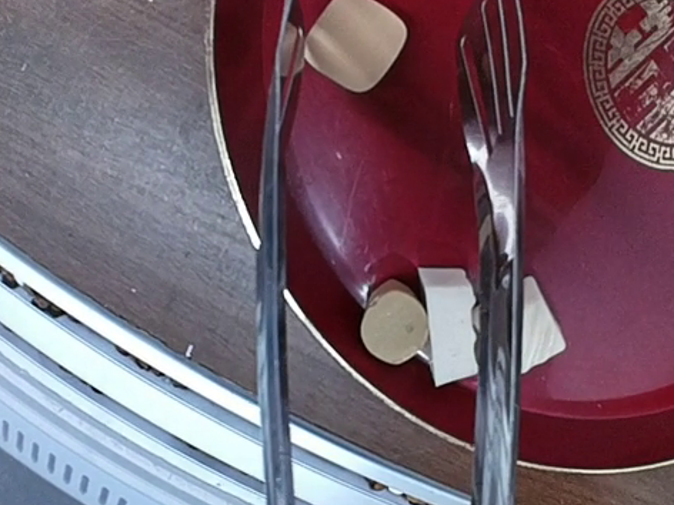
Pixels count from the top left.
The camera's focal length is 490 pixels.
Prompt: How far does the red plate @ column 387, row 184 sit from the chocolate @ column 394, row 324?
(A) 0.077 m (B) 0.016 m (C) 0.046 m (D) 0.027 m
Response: C

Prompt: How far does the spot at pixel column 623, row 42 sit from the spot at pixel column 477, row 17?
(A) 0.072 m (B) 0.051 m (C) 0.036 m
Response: B

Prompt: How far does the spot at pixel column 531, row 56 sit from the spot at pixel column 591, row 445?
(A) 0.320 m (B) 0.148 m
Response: B

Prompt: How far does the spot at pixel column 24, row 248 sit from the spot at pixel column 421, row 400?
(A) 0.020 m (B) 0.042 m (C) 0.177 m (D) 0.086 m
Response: C

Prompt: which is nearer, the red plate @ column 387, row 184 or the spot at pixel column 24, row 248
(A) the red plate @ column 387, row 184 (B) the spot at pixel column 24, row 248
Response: A

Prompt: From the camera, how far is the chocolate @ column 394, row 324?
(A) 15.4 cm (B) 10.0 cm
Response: A

